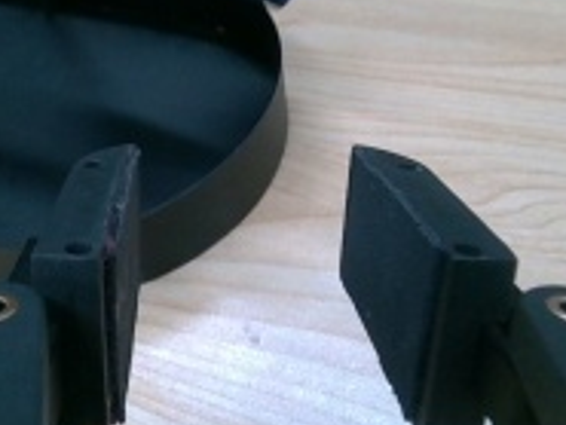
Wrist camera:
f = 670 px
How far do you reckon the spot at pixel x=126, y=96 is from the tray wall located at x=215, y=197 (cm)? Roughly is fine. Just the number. 9
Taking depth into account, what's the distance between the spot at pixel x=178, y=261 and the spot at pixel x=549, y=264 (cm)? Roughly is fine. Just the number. 11
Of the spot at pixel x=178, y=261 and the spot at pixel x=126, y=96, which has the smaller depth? spot at pixel x=178, y=261
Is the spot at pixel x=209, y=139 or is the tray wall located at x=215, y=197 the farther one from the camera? spot at pixel x=209, y=139
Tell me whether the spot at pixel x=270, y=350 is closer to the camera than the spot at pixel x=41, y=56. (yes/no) Yes
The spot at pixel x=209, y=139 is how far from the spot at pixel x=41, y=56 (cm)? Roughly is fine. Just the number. 10
